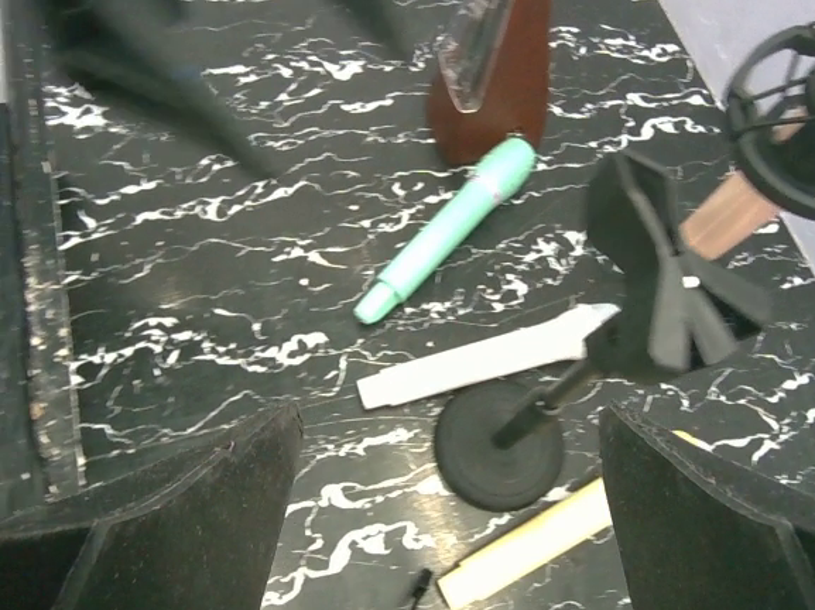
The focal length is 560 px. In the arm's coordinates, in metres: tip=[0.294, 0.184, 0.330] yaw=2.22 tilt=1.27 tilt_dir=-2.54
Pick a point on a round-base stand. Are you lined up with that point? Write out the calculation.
Round-base stand: at (500, 480)
Going straight down, the gripper lands at: (395, 521)
Gap right in the picture ≈ 0.082 m
Gap up in the picture ≈ 0.031 m
Picture right, in the arm's axes = (cos(yaw), sin(yaw)) = (cos(2.22), sin(2.22)) = (-0.605, 0.797)
Picture up, in the arm's axes = (-sin(yaw), cos(yaw)) = (-0.797, -0.605)
Move = gap right · picture right + gap up · picture up = 0.082 · (-0.605, 0.797) + 0.031 · (-0.797, -0.605) = (-0.074, 0.047) m
New position = tip + move = (0.294, 0.184) + (-0.074, 0.047) = (0.220, 0.231) m
Length of the move = √((-0.074)² + 0.047²) = 0.088 m
Lined up (within 0.02 m)? 0.088 ≥ 0.02, so no
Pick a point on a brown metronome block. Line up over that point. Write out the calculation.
Brown metronome block: at (495, 50)
Going straight down, the gripper lands at: (395, 521)
Gap right in the picture ≈ 0.062 m
Gap up in the picture ≈ 0.361 m
Picture right, in the arm's axes = (cos(yaw), sin(yaw)) = (cos(2.22), sin(2.22)) = (-0.605, 0.797)
Picture up, in the arm's axes = (-sin(yaw), cos(yaw)) = (-0.797, -0.605)
Move = gap right · picture right + gap up · picture up = 0.062 · (-0.605, 0.797) + 0.361 · (-0.797, -0.605) = (-0.325, -0.169) m
New position = tip + move = (0.294, 0.184) + (-0.325, -0.169) = (-0.031, 0.015) m
Length of the move = √((-0.325)² + (-0.169)²) = 0.366 m
Lined up before moving (within 0.02 m)? 0.366 ≥ 0.02, so no
